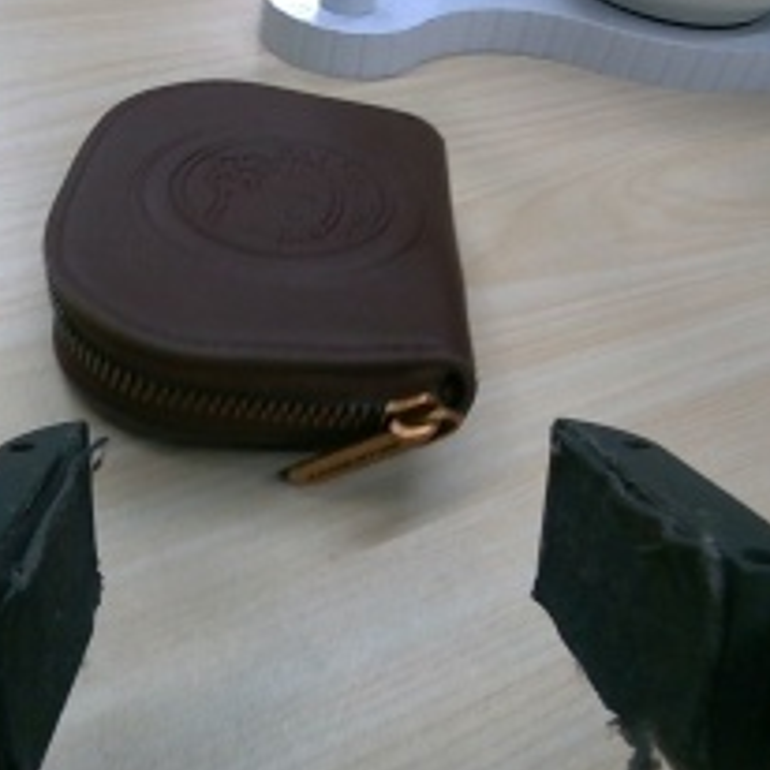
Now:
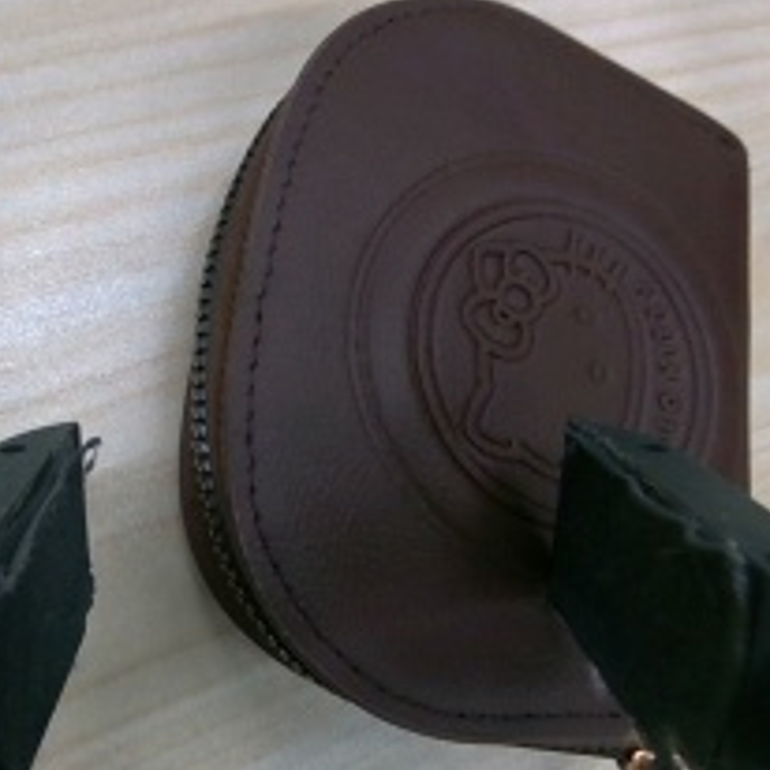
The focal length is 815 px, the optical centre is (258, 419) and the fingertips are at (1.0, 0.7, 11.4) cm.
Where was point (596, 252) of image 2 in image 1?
[308, 153]
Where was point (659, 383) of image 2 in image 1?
[358, 201]
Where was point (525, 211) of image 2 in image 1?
[250, 139]
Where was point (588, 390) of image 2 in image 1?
[304, 203]
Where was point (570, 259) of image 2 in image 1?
[287, 156]
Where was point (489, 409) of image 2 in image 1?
[236, 217]
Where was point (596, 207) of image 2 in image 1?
[307, 137]
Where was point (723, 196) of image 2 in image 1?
[412, 137]
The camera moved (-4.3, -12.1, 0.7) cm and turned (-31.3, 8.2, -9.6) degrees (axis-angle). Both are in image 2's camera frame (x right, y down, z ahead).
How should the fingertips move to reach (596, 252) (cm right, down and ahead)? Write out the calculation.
In image 1: (308, 153)
Lens distortion: small
With the camera's turn undone = (308, 153) rotated by (31.3, -8.2, 9.6) degrees = (297, -517)
Parallax in y = -517 - 252 = -769 px
Pixels from centre = -517 - 419 = -936 px
Depth = (focal length × move down - pixels from centre × move ahead) / parallax = (815 × (-12.1) - (-936) × 0.7) / (-769) = (-9861.5 - (-655.2)) / (-769) = -9206.3 / (-769) = 12.0 cm
Right of the camera = (x - centre x) × depth / focal length = (596 - 258) × 12.0 / 815 = 5.0 cm
Down from the camera = (y - centre y) × depth / focal length = (252 - 419) × 12.0 / 815 = -2.5 cm
Offset = (right, down, depth) - fingertips = (5.0, -2.5, 12.0) - (1.0, 0.7, 11.4) = (4.0, -3.2, 0.6) cm
Between the fingers? no
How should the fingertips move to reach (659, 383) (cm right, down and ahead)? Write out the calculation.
In image 1: (358, 201)
Lens distortion: small
With the camera's turn undone = (358, 201) rotated by (31.3, -8.2, 9.6) degrees = (349, -401)
Parallax in y = -401 - 383 = -784 px
Pixels from centre = -401 - 419 = -820 px
Depth = (focal length × move down - pixels from centre × move ahead) / parallax = (815 × (-12.1) - (-820) × 0.7) / (-784) = (-9861.5 - (-574)) / (-784) = -9287.5 / (-784) = 11.8 cm
Right of the camera = (x - centre x) × depth / focal length = (659 - 258) × 11.8 / 815 = 5.8 cm
Down from the camera = (y - centre y) × depth / focal length = (383 - 419) × 11.8 / 815 = -0.5 cm
Offset = (right, down, depth) - fingertips = (5.8, -0.5, 11.8) - (1.0, 0.7, 11.4) = (4.8, -1.2, 0.4) cm
Between the fingers? maybe
